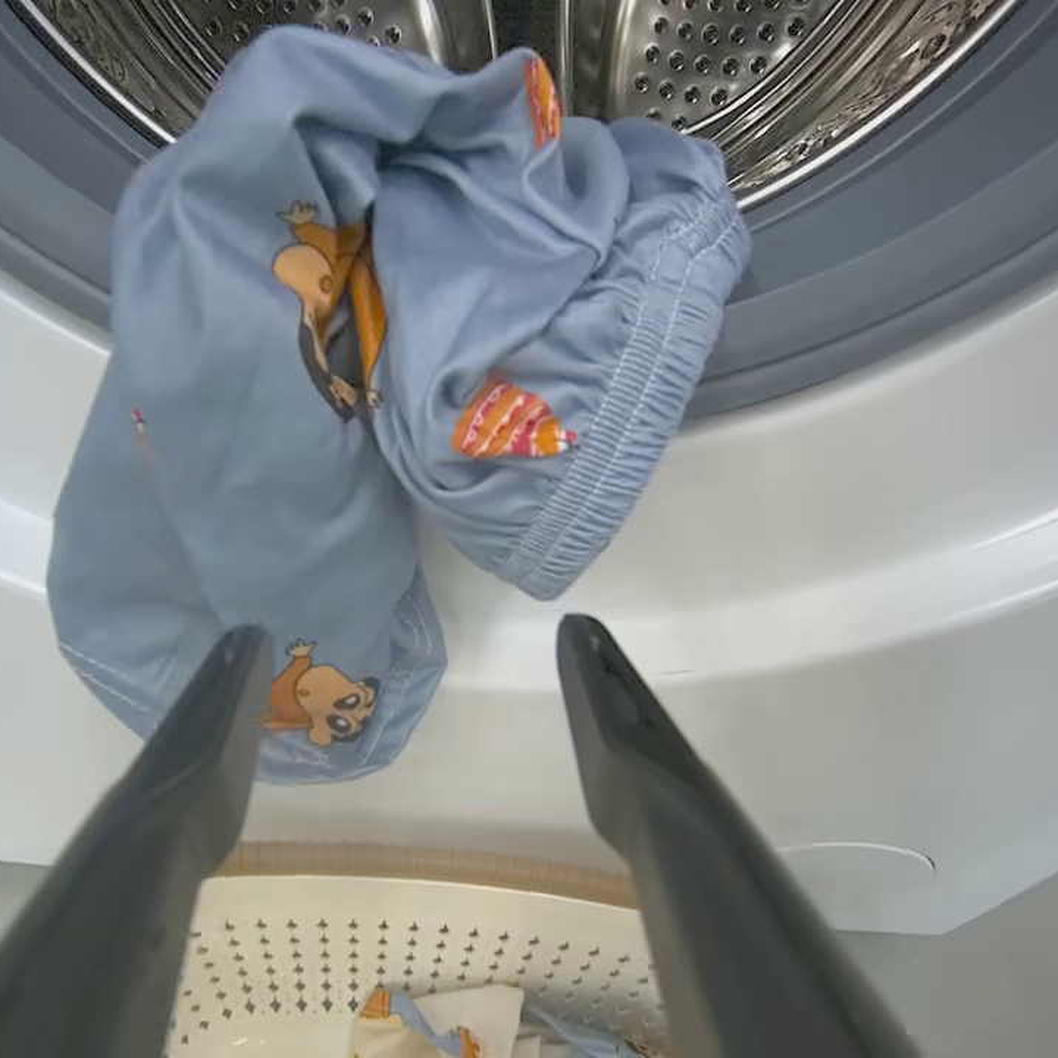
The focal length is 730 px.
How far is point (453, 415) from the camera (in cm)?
12.5
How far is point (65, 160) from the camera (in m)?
0.164
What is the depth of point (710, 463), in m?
0.181
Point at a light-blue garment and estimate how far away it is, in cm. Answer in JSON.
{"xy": [557, 252], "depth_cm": 13.3}
